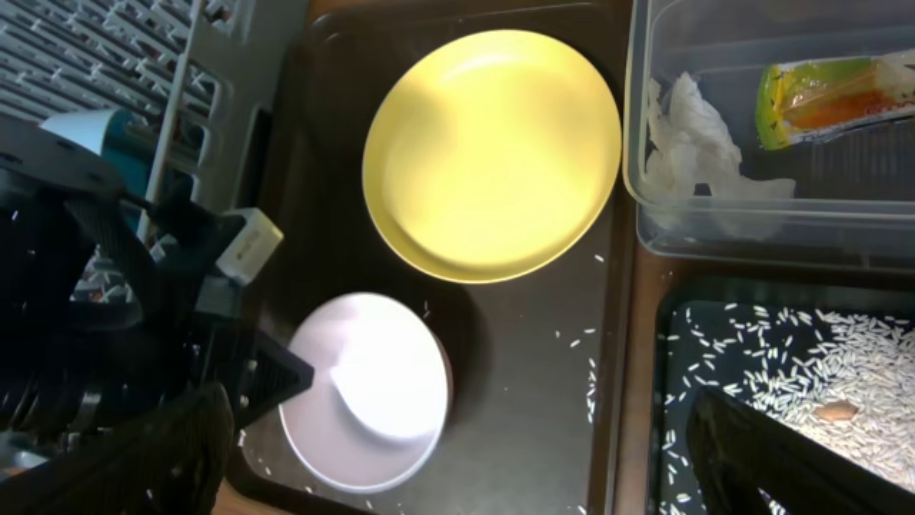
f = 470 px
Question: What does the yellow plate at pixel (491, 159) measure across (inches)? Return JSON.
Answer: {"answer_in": 7.4}

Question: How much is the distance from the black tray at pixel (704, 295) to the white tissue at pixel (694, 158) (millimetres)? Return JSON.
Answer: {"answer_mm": 82}

